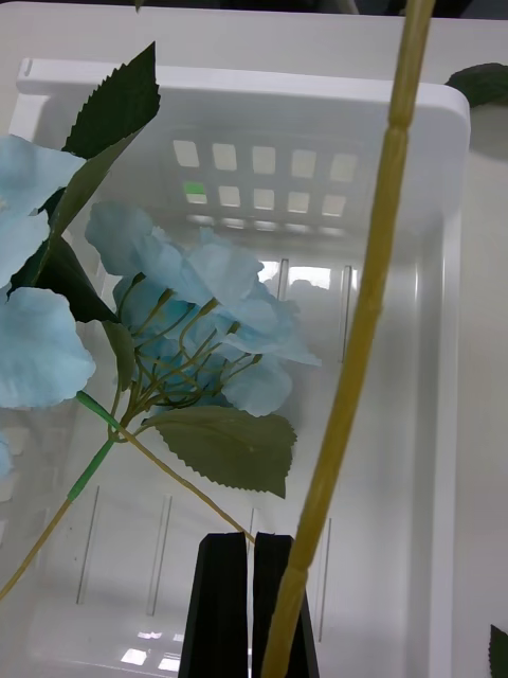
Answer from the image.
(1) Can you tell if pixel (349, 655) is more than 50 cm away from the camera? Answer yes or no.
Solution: no
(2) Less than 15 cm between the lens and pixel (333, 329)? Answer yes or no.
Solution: no
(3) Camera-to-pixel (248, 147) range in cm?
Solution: 25.0 cm
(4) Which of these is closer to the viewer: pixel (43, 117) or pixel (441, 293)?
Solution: pixel (43, 117)
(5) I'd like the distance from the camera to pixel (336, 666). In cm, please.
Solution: 24.8 cm
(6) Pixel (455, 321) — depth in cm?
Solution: 26.6 cm
